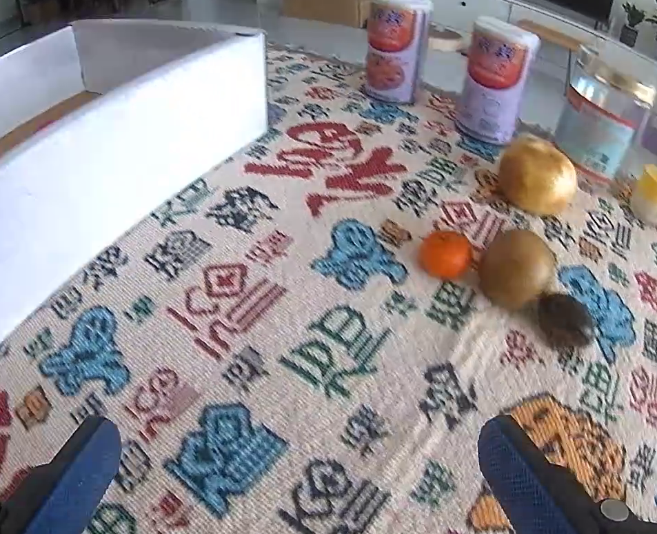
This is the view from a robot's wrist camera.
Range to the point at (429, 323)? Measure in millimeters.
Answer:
The depth is 240 mm.
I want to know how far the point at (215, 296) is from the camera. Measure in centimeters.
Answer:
It's roughly 24.5 cm from the lens.
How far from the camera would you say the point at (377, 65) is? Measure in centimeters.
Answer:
The depth is 41.6 cm.
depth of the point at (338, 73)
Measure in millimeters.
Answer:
Looks like 497 mm.
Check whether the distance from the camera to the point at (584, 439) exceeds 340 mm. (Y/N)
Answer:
N
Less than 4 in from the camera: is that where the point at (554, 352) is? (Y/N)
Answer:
N
